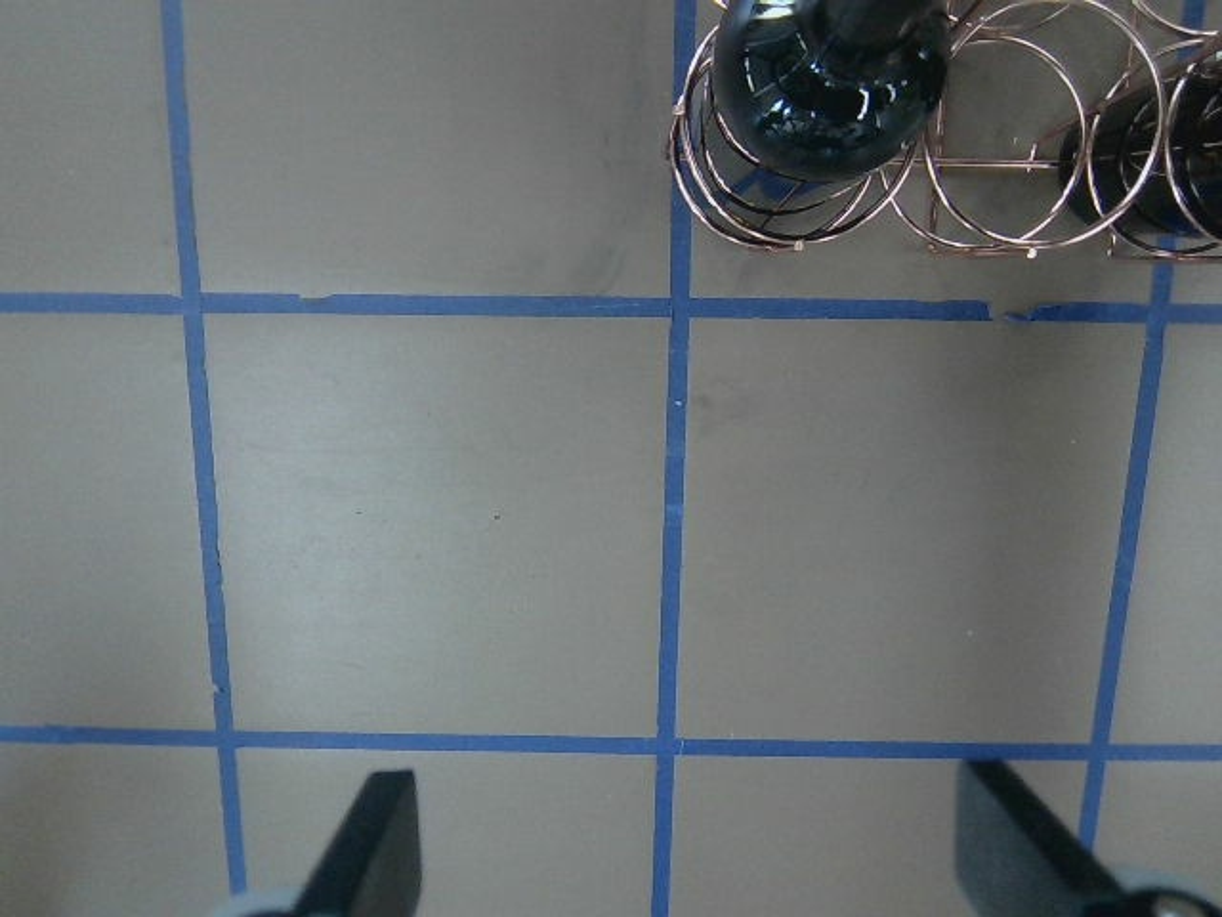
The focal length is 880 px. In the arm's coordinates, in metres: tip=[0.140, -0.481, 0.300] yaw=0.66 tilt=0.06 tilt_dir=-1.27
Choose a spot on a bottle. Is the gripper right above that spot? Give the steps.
Bottle: pixel (825, 85)
Spot straight below the gripper: (651, 487)
Error right in the picture ≈ 0.047 m
Error up in the picture ≈ 0.149 m
Picture right, in the arm's axes = (cos(yaw), sin(yaw)) = (cos(0.66), sin(0.66)) = (0.790, 0.613)
Picture up, in the arm's axes = (-sin(yaw), cos(yaw)) = (-0.613, 0.790)
Move = error right · picture right + error up · picture up = 0.047 · (0.790, 0.613) + 0.149 · (-0.613, 0.790) = (-0.054, 0.147) m
Target = tip + move = (0.140, -0.481) + (-0.054, 0.147) = (0.086, -0.334) m
Distance to move = √((-0.054)² + 0.147²) = 0.157 m
Lined up (within 0.02 m)? 0.157 ≥ 0.02, so no
